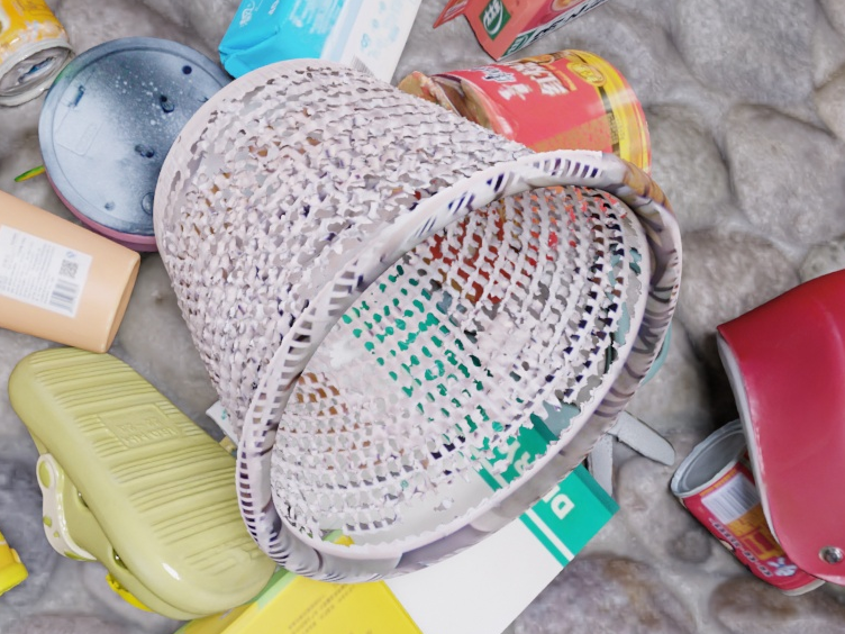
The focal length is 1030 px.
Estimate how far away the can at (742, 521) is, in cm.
63.2
